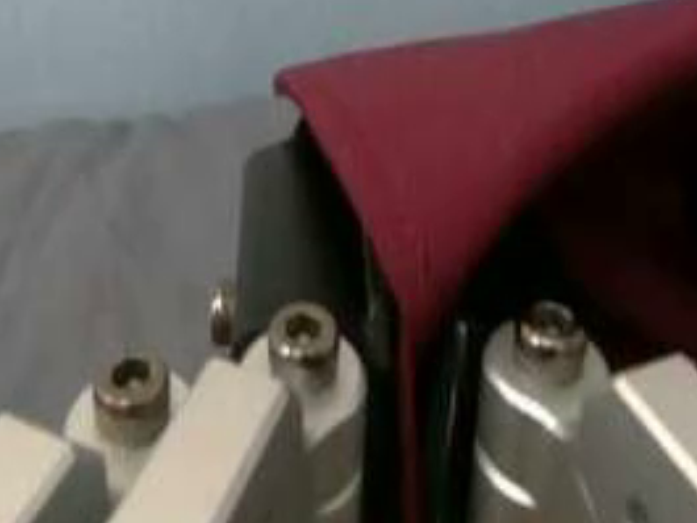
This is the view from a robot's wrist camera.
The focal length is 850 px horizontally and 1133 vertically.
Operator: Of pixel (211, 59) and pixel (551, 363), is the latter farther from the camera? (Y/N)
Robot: N
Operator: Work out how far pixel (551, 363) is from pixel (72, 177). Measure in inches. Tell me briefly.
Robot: I'd say 15.9 inches.
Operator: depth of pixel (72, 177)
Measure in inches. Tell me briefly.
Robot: 17.9 inches or so.
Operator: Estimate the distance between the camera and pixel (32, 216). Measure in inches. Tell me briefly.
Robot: It's about 17.0 inches away.
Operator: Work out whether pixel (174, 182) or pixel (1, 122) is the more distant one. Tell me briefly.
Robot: The farther one is pixel (1, 122).
